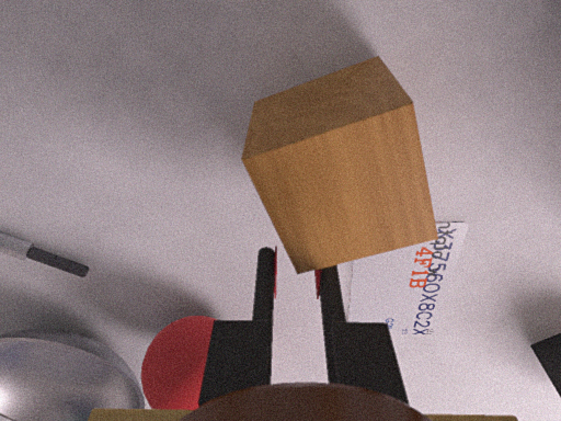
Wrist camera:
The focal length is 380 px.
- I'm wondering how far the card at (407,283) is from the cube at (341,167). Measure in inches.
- about 4.8 inches
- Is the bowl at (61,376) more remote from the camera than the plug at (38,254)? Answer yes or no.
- yes
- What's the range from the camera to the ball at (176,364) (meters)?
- about 0.187 meters
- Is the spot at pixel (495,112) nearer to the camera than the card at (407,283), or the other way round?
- the spot at pixel (495,112)
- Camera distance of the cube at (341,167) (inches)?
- about 4.4 inches
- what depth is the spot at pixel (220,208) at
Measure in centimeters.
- about 18.4 centimeters
